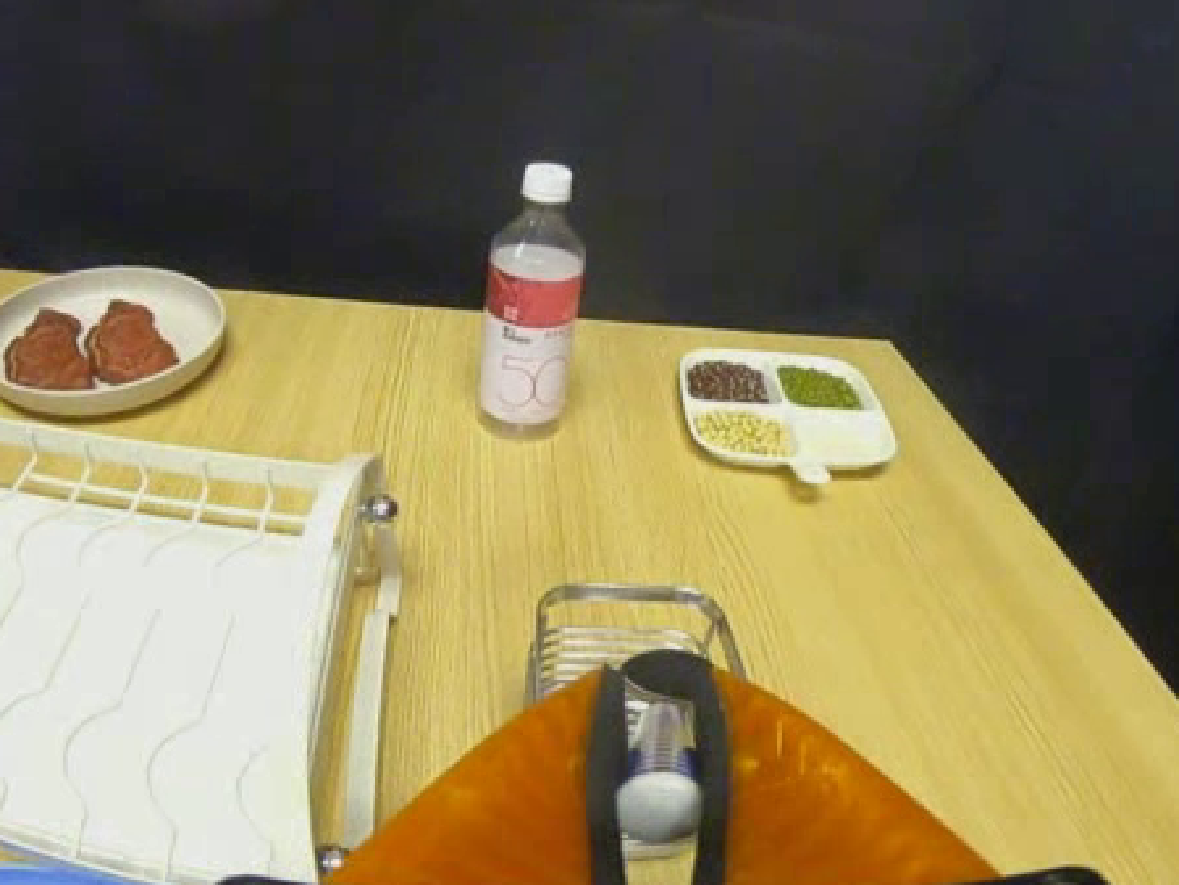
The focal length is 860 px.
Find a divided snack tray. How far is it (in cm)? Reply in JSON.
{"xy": [844, 434], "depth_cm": 57.4}
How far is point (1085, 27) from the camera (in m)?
0.697
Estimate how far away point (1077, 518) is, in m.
0.900
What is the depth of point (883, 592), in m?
0.446
